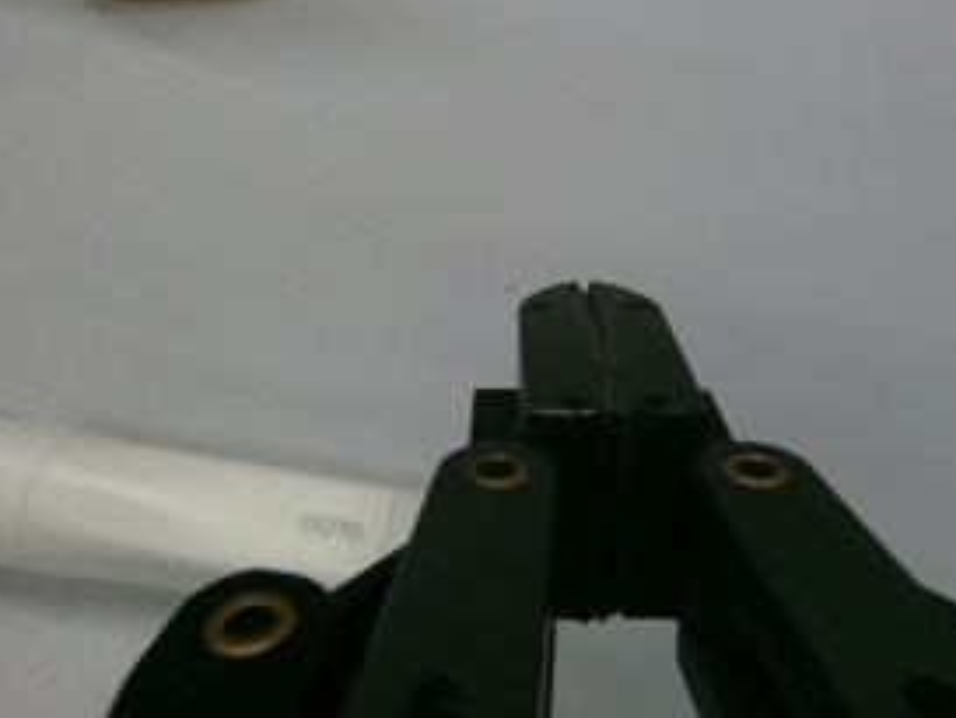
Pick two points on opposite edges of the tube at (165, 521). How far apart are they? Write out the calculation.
Real size: about 2.2 cm
Endpoints: (155, 588), (176, 454)
Apparent size = sqrt((176 - 155)^2 + (588 - 454)^2) = 136 px
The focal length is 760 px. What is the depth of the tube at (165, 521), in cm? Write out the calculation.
Distance = focal length * real size / apparent size = 760 * 2.2 / 136 = 12.3 cm
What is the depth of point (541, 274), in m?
0.185
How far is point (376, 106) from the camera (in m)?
0.231
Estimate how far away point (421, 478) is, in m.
0.148
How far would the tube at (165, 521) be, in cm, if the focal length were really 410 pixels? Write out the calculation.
Distance = focal length * real size / apparent size = 410 * 2.2 / 136 = 6.6 cm
